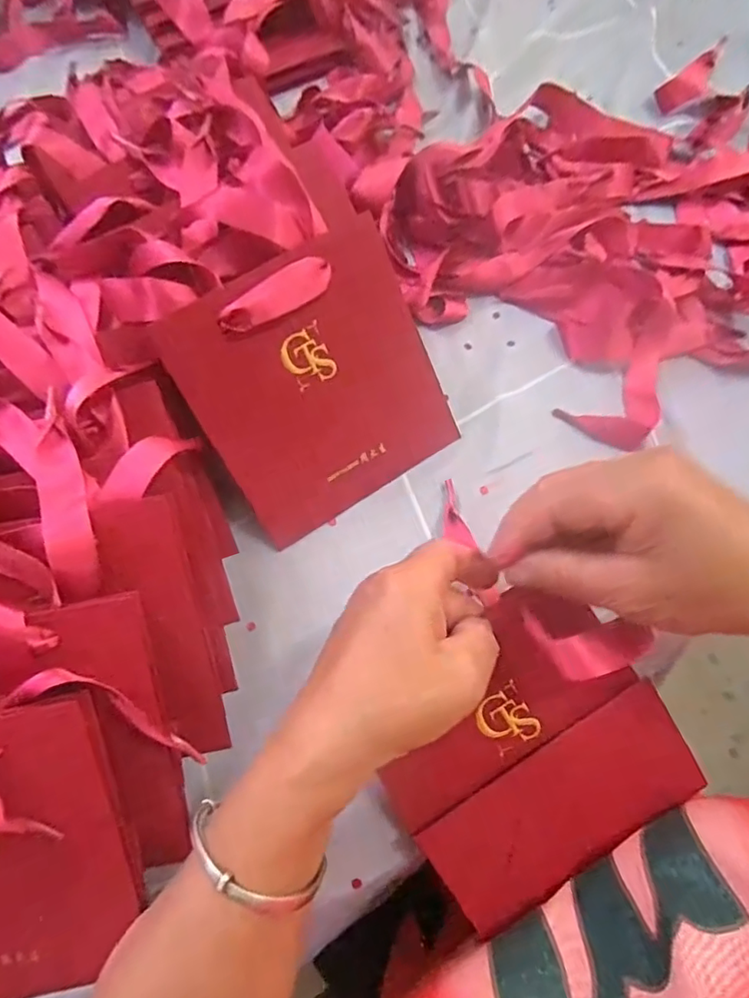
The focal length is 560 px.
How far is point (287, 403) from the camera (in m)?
0.315
